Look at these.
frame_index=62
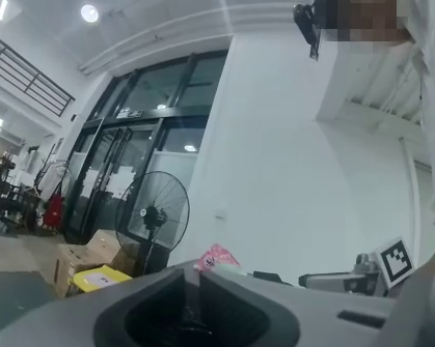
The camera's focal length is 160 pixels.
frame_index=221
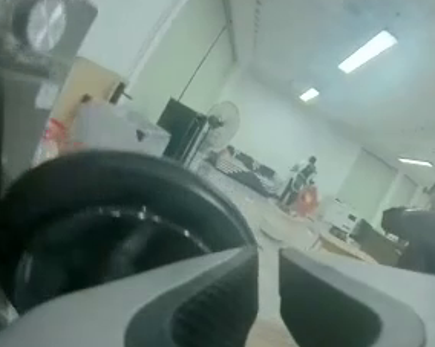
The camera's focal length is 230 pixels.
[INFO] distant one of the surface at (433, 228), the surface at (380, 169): The surface at (380, 169).
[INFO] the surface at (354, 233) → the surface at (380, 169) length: 1.9 meters.
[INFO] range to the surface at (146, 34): 1.7 meters.
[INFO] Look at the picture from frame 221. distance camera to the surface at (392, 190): 5.3 meters.
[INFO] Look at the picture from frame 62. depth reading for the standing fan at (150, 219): 1.2 meters.
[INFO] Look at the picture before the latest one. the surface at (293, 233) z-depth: 1.2 meters.
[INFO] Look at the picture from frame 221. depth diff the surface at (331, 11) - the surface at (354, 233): -3.5 meters.
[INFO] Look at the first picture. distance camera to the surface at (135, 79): 3.8 meters.
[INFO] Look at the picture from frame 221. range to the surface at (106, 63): 1.5 meters.
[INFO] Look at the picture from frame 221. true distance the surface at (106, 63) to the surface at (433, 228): 1.9 meters.
